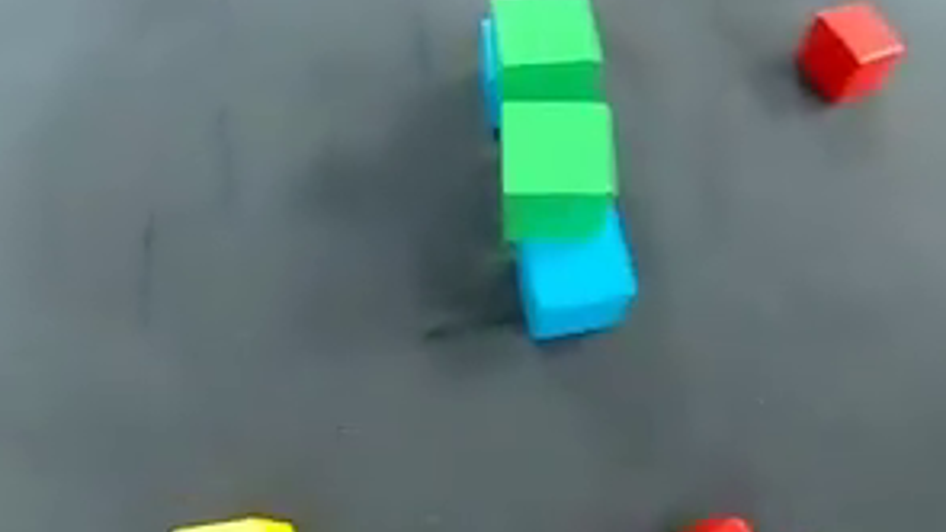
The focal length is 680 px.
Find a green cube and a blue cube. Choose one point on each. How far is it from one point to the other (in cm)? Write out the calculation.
Green cube: at (556, 142), depth ≈ 18.0 cm
Blue cube: at (578, 286), depth ≈ 19.8 cm
Gap across the image ≈ 3.9 cm
Depth gap = 19.8 - 18.0 = 1.8 cm
Total distance = √(gap across the image² + depth gap²) = √(3.9² + 1.8²) = 4.3 cm
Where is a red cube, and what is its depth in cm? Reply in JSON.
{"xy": [848, 56], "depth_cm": 24.3}
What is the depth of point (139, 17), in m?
0.264
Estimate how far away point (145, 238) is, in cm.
22.7
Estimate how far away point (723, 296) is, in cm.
23.2
